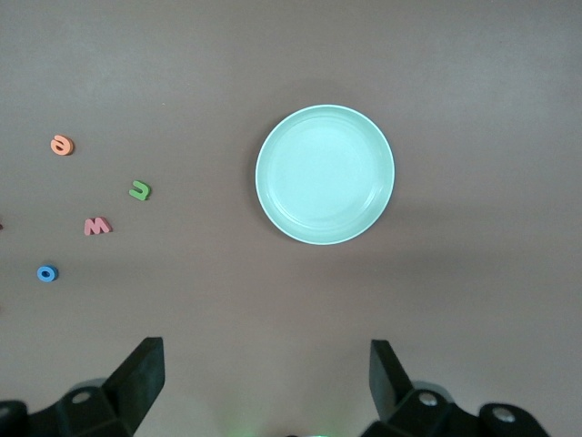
Q1. can u tell if the blue plate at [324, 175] is left or right of gripper
A) right
B) left
A1. A

Q2. How far forward must the end effector still travel before its fingertips draw even with the blue plate?
A) 0.157 metres
B) 0.239 metres
C) 0.364 metres
A2. C

Q3. Using the camera on my hand, how far up or down is the blue plate from where I point?
A) down: 0.084 metres
B) up: 0.084 metres
A3. B

